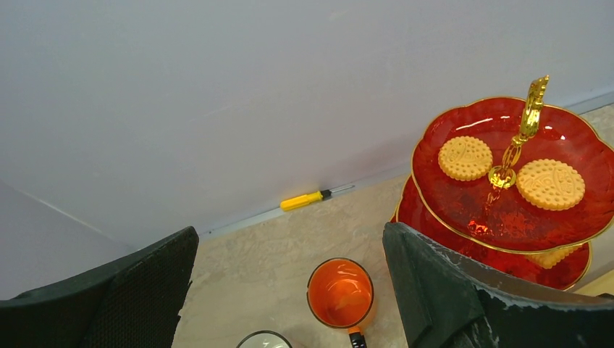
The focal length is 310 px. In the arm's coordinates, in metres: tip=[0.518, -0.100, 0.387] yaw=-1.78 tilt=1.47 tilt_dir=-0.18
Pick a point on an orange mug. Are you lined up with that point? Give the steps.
Orange mug: pixel (339, 284)
Going straight down, the gripper lands at: (369, 345)
Gap right in the image ≈ -0.034 m
Gap up in the image ≈ 0.082 m
Image right, in the arm's axes = (cos(yaw), sin(yaw)) = (cos(-1.78), sin(-1.78)) = (-0.208, -0.978)
Image up, in the arm's axes = (-sin(yaw), cos(yaw)) = (0.978, -0.208)
Move = gap right × image right + gap up × image up = -0.034 × (-0.208, -0.978) + 0.082 × (0.978, -0.208) = (0.087, 0.016) m
New position = tip + move = (0.518, -0.100) + (0.087, 0.016) = (0.605, -0.084) m
Length of the move = √(0.087² + 0.016²) = 0.088 m
Lined up (within 0.02 m)? 0.088 ≥ 0.02, so no
